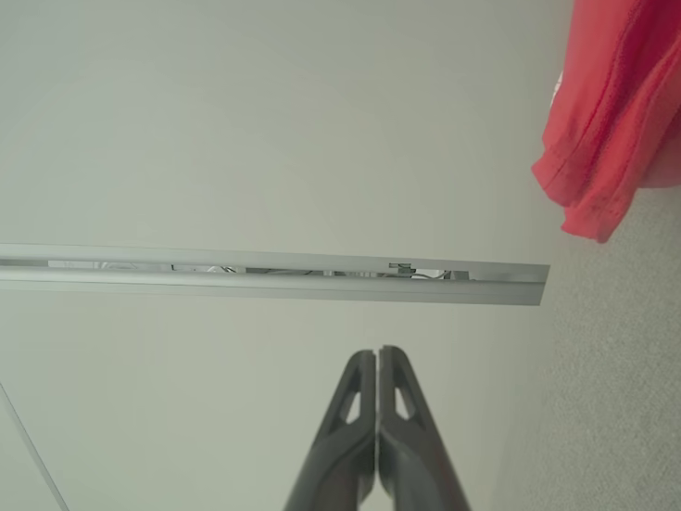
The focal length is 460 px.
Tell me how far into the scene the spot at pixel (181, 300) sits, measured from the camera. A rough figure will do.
78 cm

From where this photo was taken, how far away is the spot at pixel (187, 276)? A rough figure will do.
76 cm

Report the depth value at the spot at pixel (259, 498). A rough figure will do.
92 cm

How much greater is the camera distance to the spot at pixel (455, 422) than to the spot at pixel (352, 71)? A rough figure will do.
18 cm

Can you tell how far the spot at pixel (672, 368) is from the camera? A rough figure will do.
19 cm

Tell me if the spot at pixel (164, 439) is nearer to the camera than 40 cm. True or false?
false

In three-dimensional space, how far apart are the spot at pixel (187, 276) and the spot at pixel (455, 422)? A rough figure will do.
54 cm

